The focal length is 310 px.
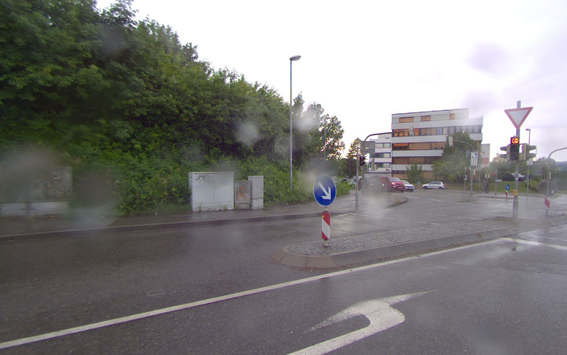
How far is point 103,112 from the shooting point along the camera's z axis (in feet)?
44.9

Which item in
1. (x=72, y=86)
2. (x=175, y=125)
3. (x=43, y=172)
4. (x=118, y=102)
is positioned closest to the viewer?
(x=43, y=172)

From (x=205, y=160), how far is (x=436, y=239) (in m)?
12.2

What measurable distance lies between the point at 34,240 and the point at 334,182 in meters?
6.92

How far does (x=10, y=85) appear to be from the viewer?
11.1m

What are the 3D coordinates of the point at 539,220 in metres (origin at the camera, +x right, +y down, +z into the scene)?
(9.23, 1.48, 11.16)

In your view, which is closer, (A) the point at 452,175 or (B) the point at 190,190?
(B) the point at 190,190

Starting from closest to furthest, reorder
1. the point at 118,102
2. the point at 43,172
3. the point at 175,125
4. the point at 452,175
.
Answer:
the point at 43,172 → the point at 118,102 → the point at 175,125 → the point at 452,175

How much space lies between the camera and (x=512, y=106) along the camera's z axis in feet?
36.8

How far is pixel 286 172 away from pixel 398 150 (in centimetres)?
6221

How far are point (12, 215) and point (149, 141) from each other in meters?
5.81

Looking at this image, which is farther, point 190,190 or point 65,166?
point 190,190

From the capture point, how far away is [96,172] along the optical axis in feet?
36.7

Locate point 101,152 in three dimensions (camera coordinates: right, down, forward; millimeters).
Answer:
(-7350, -960, 12734)

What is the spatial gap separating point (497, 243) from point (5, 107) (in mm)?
16000

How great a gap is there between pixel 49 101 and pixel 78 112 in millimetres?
1026

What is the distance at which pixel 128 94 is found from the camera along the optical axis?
1312cm

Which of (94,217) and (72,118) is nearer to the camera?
(94,217)

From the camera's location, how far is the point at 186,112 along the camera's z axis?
15.4 meters

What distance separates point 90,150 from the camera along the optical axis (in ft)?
39.8

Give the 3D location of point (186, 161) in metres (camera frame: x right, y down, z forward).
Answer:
(-4.73, -0.76, 15.32)

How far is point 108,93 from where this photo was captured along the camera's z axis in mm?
13108

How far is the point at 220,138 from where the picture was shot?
59.5ft
